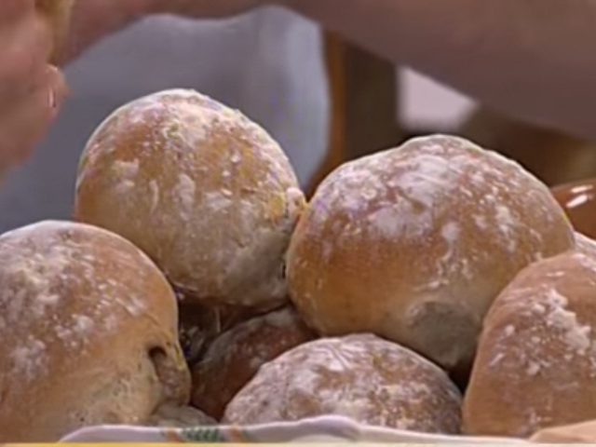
What's the grasp width for the round bread bun located at x=421, y=244 in cm? A rough figure will do. Don't use digits. -> nine centimetres
